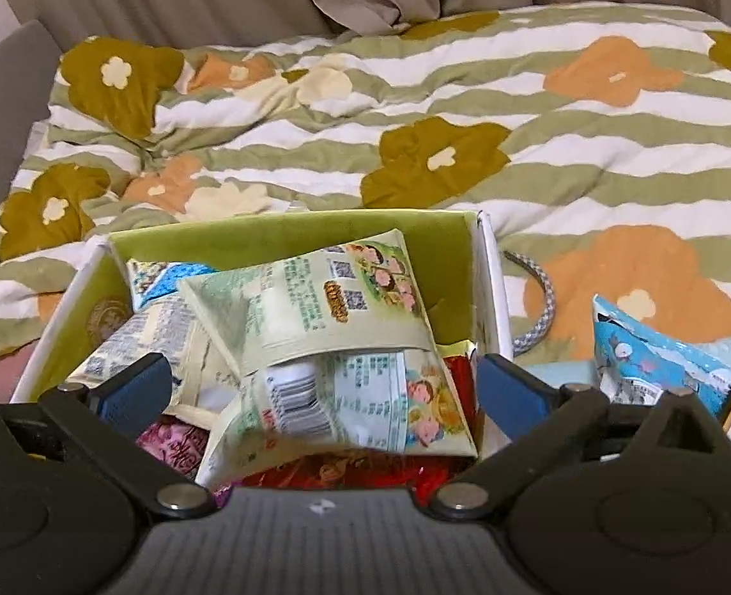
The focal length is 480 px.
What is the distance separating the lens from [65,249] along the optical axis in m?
0.70

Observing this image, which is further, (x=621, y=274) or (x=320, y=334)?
(x=621, y=274)

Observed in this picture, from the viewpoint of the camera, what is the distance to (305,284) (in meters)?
0.18

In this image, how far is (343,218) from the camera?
0.825ft

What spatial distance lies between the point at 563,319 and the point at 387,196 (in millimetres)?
330

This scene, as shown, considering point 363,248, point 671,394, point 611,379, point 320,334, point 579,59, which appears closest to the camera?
point 671,394

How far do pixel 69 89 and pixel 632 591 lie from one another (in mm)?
1200

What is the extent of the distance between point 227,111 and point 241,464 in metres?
0.88

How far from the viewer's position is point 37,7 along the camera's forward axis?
101.1 cm

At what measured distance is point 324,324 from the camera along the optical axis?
6.80 inches

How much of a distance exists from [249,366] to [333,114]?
780mm

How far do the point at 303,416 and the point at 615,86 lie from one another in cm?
82.1

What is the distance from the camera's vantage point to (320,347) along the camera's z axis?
0.553 feet

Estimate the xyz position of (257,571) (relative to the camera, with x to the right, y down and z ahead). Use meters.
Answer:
(-0.011, 0.031, 0.046)

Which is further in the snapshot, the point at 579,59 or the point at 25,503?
the point at 579,59

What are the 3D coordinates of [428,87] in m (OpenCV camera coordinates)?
(0.129, -0.404, 0.858)

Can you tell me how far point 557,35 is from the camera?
2.657ft

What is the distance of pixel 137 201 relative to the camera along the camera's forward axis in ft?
2.77

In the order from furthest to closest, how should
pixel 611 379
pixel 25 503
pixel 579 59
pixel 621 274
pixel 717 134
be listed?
pixel 579 59 > pixel 717 134 > pixel 621 274 > pixel 611 379 > pixel 25 503

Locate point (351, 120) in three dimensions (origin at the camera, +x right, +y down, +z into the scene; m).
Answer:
(-0.022, -0.330, 0.849)

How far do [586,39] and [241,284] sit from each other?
36.60 inches

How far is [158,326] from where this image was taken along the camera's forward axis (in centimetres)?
21.8
